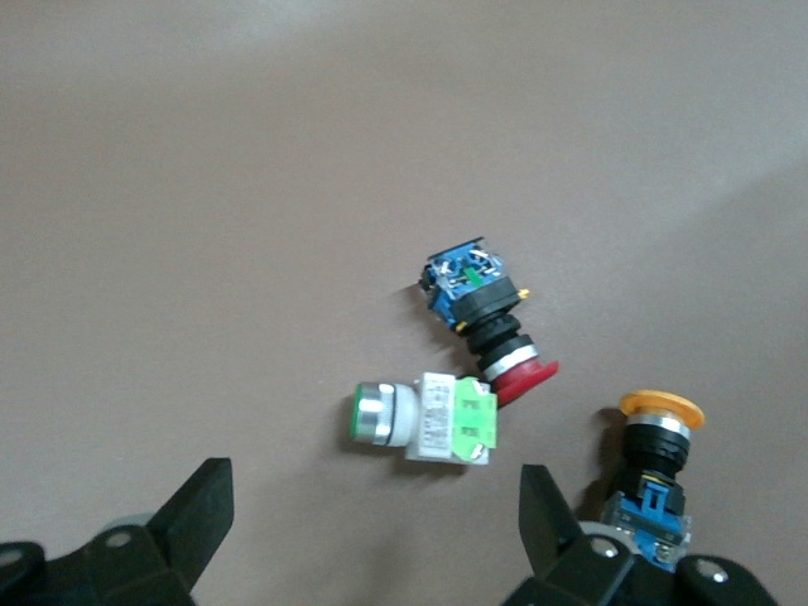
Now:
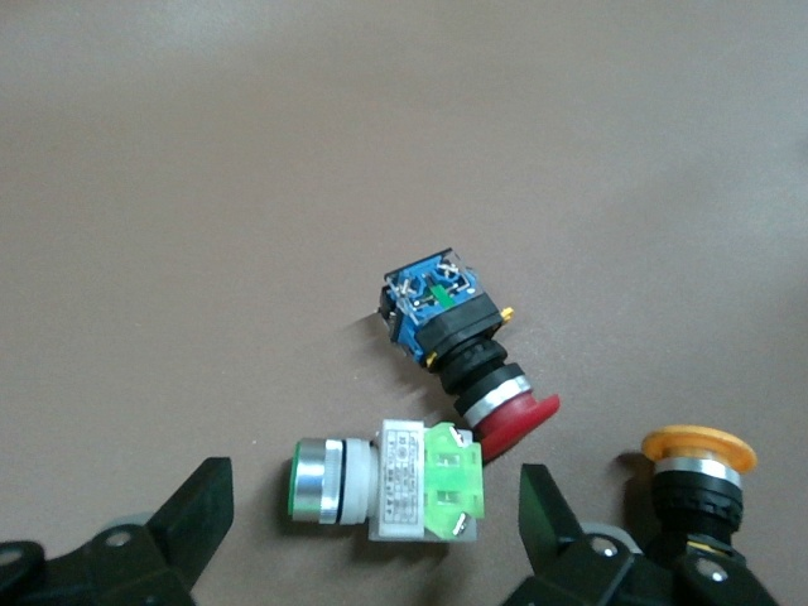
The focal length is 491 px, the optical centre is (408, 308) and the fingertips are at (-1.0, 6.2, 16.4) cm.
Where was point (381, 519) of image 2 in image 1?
[420, 443]
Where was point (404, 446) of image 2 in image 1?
[439, 392]
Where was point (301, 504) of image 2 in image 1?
[362, 429]
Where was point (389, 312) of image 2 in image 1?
[428, 285]
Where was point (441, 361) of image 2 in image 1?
[469, 329]
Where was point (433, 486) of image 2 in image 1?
[459, 423]
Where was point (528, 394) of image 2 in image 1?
[535, 359]
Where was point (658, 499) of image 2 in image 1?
[626, 444]
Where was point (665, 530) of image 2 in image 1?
[628, 466]
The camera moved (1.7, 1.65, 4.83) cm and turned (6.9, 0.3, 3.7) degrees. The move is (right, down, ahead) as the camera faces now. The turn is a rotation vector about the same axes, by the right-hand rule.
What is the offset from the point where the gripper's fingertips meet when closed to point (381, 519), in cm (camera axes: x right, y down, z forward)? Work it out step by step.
Match in image 1: (420, 443)
Lens distortion: small
Corrected for the turn = (420, 443) rotated by (-6.9, -0.3, -3.7) degrees = (429, 508)
Shift in x = 429 - 381 = 48 px
Pixels from centre = 429 - 408 = 21 px
Depth = (focal length * move right - pixels from centre * move ahead) / shift = (491 * 1.7 - 21 * 4.83) / 48 = (834.7 - 101.43) / 48 = 733.27 / 48 = 15.3 cm
Right of the camera = (x - centre x) * depth / focal length = (381 - 408) * 15.3 / 491 = -0.8 cm
Down from the camera = (y - centre y) * depth / focal length = (519 - 308) * 15.3 / 491 = 6.6 cm
Offset = (right, down, depth) - fingertips = (-0.8, 6.6, 15.3) - (-1.0, 6.2, 16.4) = (0.2, 0.4, -1.1) cm
Between the fingers? yes
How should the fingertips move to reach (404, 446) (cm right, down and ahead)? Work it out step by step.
Match in image 1: (439, 392)
Lens distortion: small
Corrected for the turn = (439, 392) rotated by (-6.9, -0.3, -3.7) degrees = (445, 452)
Shift in x = 445 - 404 = 41 px
Pixels from centre = 445 - 408 = 37 px
Depth = (focal length * move right - pixels from centre * move ahead) / shift = (491 * 1.7 - 37 * 4.83) / 41 = (834.7 - 178.71) / 41 = 655.99 / 41 = 16.0 cm
Right of the camera = (x - centre x) * depth / focal length = (404 - 408) * 16.0 / 491 = -0.1 cm
Down from the camera = (y - centre y) * depth / focal length = (446 - 308) * 16.0 / 491 = 4.5 cm
Offset = (right, down, depth) - fingertips = (-0.1, 4.5, 16.0) - (-1.0, 6.2, 16.4) = (0.9, -1.7, -0.4) cm
Between the fingers? maybe
